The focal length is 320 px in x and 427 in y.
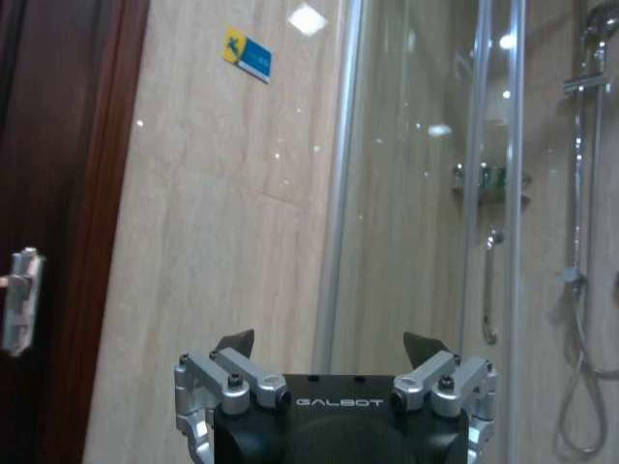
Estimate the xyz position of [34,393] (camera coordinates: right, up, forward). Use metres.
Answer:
(-0.503, -0.215, 0.556)

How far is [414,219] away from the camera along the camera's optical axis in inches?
27.36

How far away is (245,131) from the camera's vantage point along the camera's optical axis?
2.375 feet

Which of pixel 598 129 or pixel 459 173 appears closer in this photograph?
pixel 459 173

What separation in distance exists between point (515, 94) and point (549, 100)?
0.883 meters

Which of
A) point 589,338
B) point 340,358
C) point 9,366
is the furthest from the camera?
point 589,338

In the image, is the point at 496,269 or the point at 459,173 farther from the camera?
the point at 459,173

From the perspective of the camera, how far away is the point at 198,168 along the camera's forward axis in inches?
25.87

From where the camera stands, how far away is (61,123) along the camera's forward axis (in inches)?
23.44

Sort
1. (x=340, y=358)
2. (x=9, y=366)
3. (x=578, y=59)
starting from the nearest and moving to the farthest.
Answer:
(x=9, y=366) → (x=340, y=358) → (x=578, y=59)

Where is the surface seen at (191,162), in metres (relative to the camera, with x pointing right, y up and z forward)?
(-0.258, 0.110, 0.648)

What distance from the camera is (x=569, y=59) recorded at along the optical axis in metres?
1.194

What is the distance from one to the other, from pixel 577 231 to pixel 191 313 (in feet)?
4.137

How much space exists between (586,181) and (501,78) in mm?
788

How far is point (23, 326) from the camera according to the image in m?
0.549

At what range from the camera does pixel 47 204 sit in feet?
1.906

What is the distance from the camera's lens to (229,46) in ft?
2.317

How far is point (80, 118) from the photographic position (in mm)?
611

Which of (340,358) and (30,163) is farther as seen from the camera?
(340,358)

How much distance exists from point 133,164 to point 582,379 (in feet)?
4.459

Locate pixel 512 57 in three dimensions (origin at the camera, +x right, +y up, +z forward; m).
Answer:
(0.364, 0.246, 0.583)

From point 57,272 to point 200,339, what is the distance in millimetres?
272

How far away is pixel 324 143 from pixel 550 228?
2.980ft
